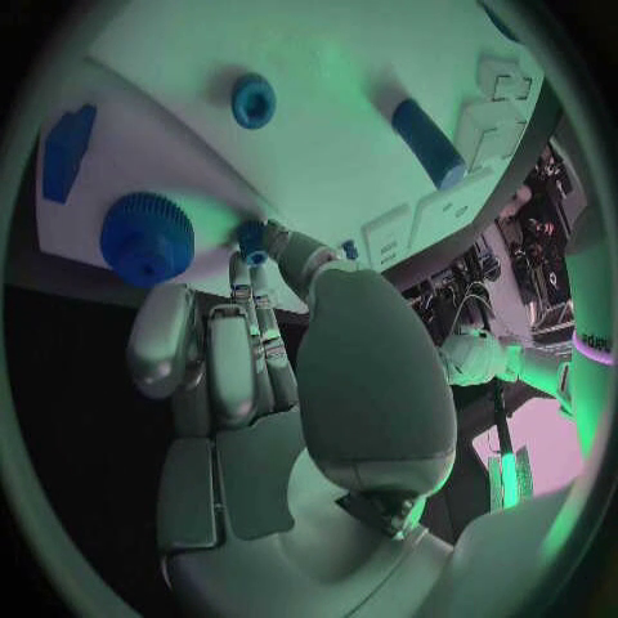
> distance from camera to the point at x=229, y=175? No need to be exact.
around 8 cm
> please estimate depth for the point at x=291, y=214
No need to be exact.
around 11 cm
> Which of these is closer to the viewer: the blue cylinder @ x=429, y=143 or the point at x=334, y=193?
the blue cylinder @ x=429, y=143
> Of the point at x=346, y=214 and the point at x=322, y=197, which has the smaller depth?
the point at x=322, y=197
> The point at x=331, y=156 and the point at x=224, y=220: which is further from the camera?
the point at x=224, y=220
> Find the distance between the blue cylinder @ x=429, y=143 and the point at x=224, y=220. No need to be exact.
around 12 cm
